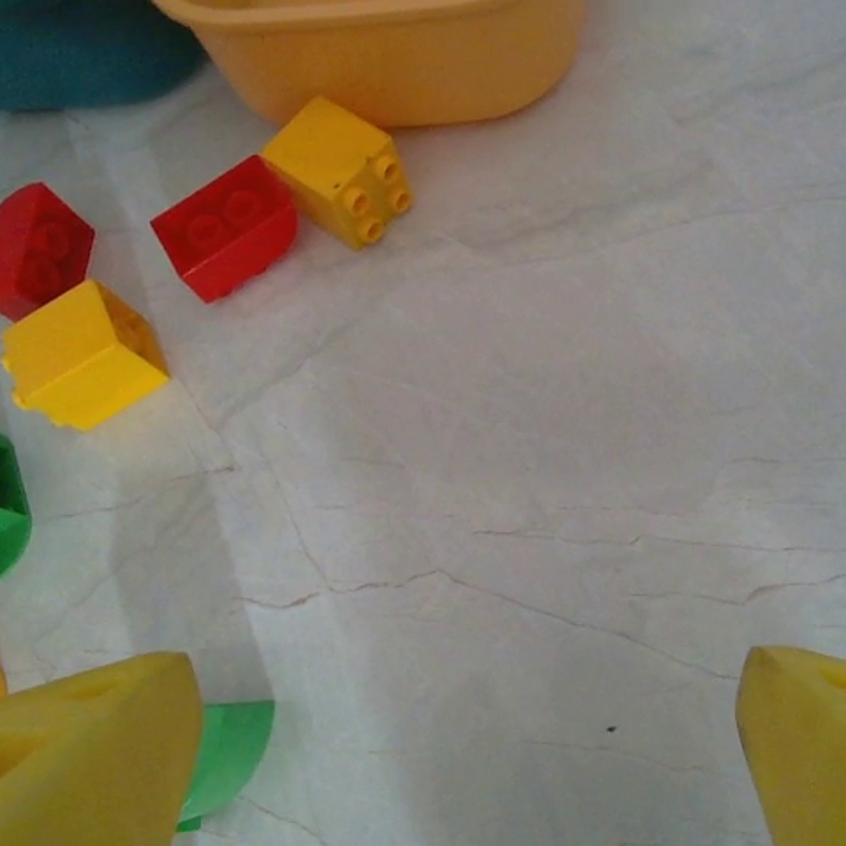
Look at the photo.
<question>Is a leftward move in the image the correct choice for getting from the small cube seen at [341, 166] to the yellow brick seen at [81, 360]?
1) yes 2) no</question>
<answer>1)</answer>
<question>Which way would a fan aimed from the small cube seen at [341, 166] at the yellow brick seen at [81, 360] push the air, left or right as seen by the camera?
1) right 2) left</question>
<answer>2)</answer>
